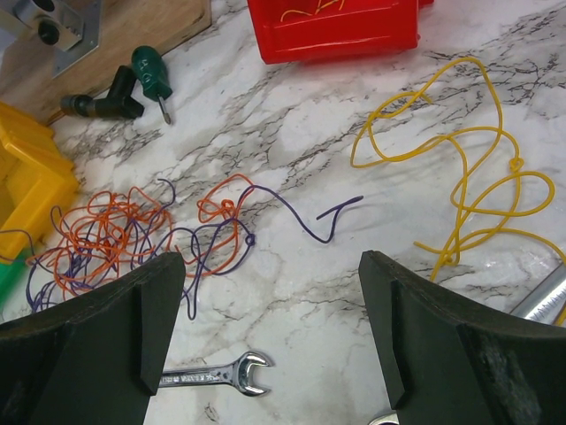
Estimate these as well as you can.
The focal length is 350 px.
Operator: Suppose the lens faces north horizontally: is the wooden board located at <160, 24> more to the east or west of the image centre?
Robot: west
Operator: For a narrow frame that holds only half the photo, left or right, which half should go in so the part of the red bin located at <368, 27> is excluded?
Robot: left
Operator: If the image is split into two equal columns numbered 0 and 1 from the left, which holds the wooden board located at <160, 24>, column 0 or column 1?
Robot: column 0
